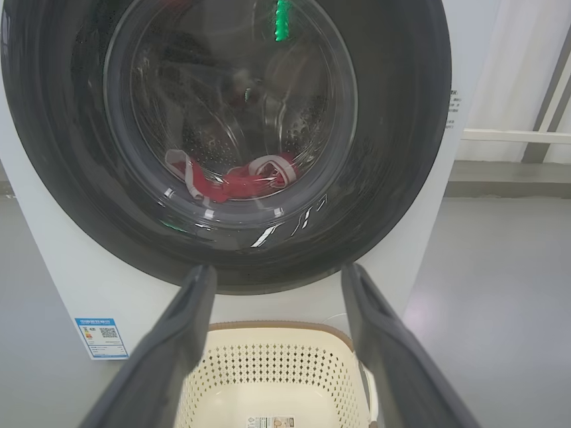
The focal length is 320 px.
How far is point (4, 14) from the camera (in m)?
0.29
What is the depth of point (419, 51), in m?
0.33
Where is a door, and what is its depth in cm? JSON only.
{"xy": [53, 156], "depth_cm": 37.2}
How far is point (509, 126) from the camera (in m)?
1.41
